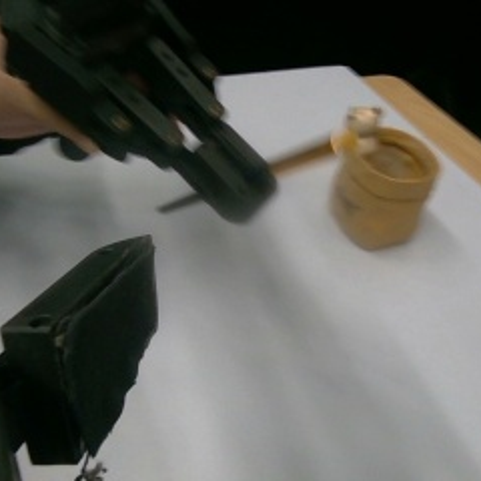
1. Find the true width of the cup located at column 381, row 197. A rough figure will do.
7 centimeters
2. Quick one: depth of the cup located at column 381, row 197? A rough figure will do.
33 centimeters
